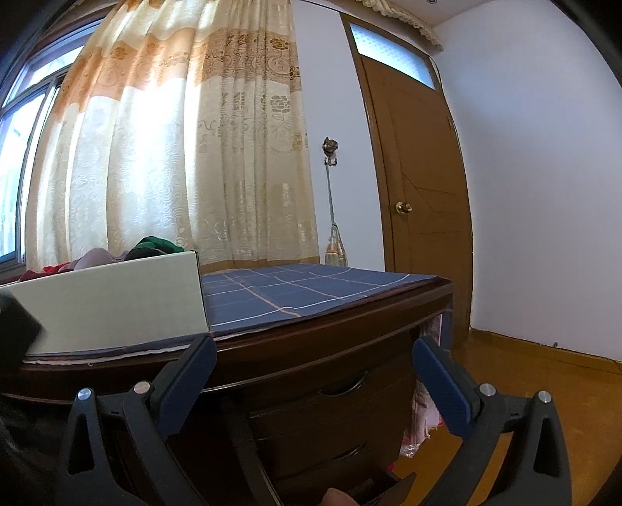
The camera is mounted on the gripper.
Which lies at the greater depth: pixel (122, 168) or pixel (332, 401)? Pixel (122, 168).
Work out how far pixel (346, 180) is from the camera's viewpoint. Roughly is fine. Spell it out. Thirty-seven inches.
If I'm looking through this camera, how far away is pixel (180, 310)? Roughly is fine. Spell it out. Eight inches.
What's the camera depth reading for pixel (367, 248)? Roughly is fine. Spell it out. Forty inches.
Is pixel (192, 360) less than 7 inches from the camera? Reply YES or NO. YES.
What's the depth to pixel (265, 330)? Roughly is fine. Spell it out. Nine inches.
What's the length of the vector from pixel (367, 248) to pixel (180, 310)? Roughly is fine. Spell it out. Thirty-five inches.
